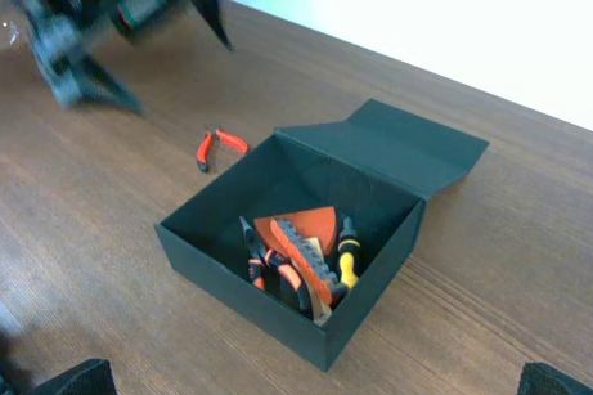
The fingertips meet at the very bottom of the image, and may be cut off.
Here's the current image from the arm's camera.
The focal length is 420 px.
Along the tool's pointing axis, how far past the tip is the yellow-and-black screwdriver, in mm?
346 millimeters.
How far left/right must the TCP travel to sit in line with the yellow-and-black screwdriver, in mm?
Right by 35 millimeters.
